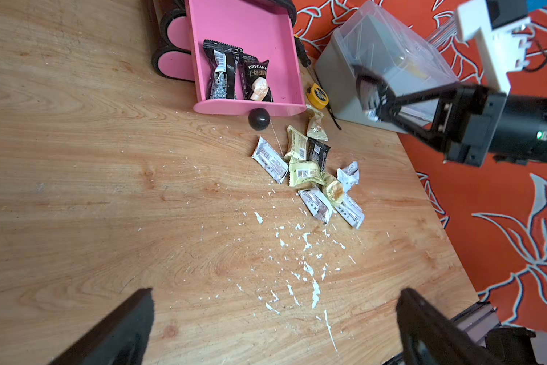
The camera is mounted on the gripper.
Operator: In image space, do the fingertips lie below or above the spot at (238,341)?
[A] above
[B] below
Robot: A
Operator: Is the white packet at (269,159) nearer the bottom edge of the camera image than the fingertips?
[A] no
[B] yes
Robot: A
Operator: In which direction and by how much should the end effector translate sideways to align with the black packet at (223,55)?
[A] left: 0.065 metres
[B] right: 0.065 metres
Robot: A
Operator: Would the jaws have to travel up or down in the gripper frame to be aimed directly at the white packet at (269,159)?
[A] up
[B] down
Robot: B
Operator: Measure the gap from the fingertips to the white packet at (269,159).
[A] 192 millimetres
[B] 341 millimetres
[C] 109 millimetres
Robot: B
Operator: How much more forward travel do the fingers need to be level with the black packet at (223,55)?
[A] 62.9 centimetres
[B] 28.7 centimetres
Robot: B
